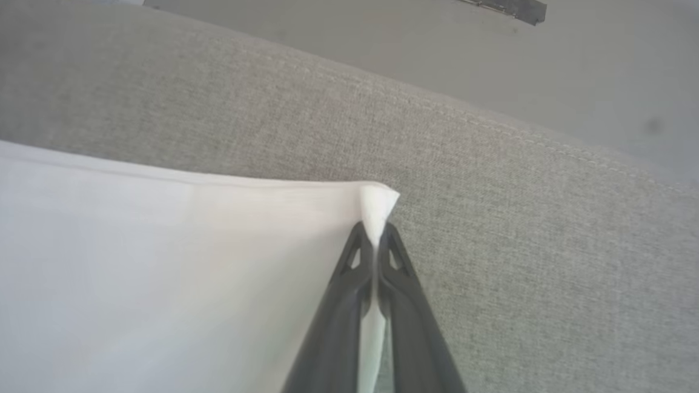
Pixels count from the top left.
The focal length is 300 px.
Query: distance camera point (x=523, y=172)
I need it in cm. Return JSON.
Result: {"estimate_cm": 12.7}
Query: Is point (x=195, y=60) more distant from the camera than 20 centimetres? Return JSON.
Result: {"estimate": false}
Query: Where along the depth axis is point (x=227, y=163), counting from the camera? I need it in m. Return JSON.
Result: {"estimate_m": 0.116}
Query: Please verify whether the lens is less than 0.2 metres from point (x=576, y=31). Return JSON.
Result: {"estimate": false}
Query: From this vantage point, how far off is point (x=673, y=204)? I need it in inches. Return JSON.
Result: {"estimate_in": 5.1}
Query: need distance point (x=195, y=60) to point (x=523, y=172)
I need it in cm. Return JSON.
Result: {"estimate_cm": 14.9}
